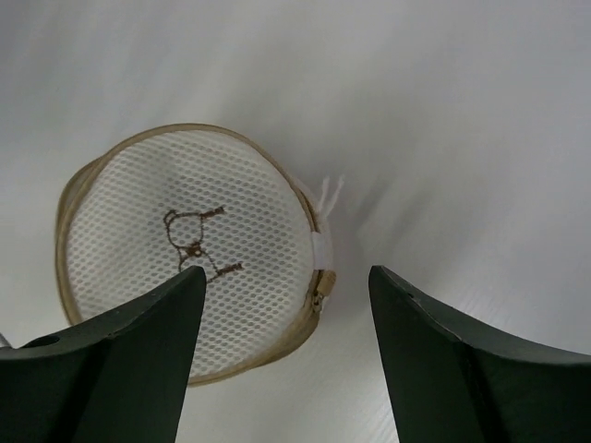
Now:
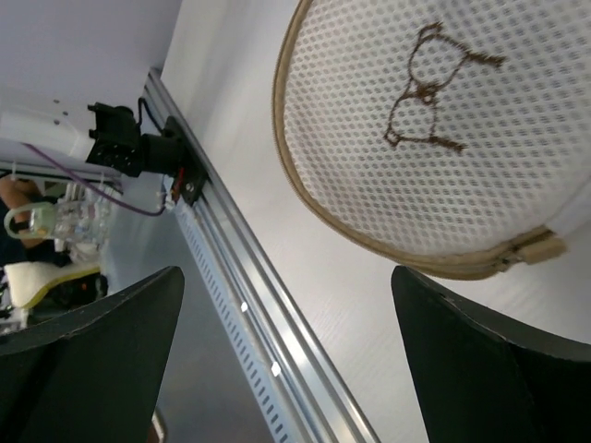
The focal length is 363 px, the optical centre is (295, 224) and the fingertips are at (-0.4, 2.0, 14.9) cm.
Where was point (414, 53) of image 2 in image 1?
[168, 233]
